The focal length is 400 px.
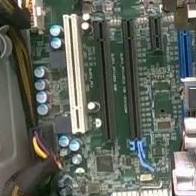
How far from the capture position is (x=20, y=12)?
9.84 inches

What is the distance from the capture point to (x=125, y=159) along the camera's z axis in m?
0.304

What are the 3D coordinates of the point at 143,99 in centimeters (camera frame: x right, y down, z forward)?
(3.5, 0.1, 29.9)

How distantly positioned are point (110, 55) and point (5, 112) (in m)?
0.084

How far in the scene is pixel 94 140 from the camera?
1.008 feet

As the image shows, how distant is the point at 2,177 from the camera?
265 millimetres

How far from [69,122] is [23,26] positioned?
3.26 inches

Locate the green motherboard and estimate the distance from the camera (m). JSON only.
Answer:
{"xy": [120, 106], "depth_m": 0.302}

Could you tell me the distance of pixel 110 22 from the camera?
0.300 m

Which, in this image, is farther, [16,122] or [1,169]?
[16,122]

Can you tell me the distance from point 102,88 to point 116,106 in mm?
18

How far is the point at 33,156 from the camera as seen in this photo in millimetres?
292

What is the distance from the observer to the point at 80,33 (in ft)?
0.983

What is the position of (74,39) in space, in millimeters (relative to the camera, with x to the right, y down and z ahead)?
(-16, -42, 293)

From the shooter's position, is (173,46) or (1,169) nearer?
(1,169)

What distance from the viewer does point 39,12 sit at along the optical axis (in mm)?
289

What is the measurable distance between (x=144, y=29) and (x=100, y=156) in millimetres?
102
